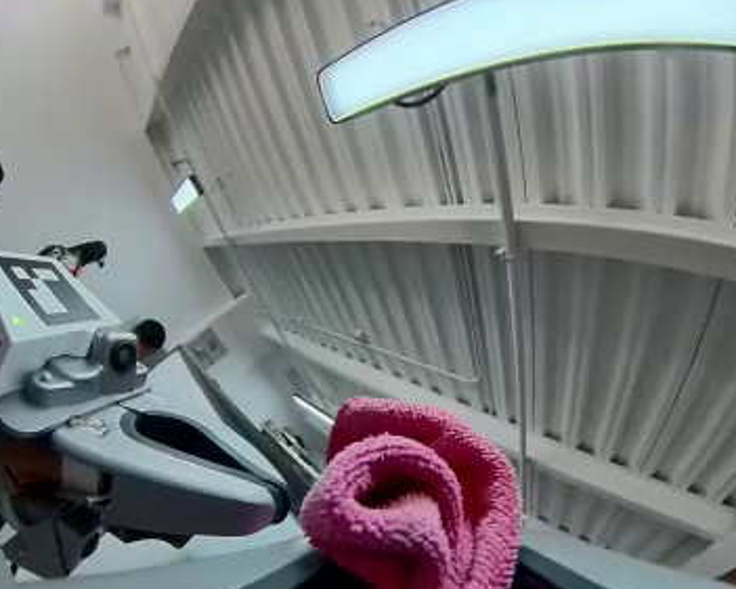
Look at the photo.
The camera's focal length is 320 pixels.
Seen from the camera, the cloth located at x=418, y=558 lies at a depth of 0.05 m.
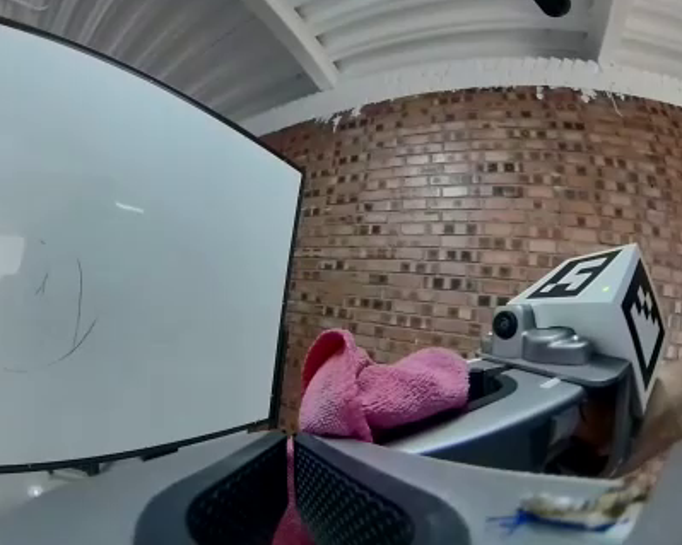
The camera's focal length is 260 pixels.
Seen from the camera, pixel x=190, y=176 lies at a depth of 0.54 m.
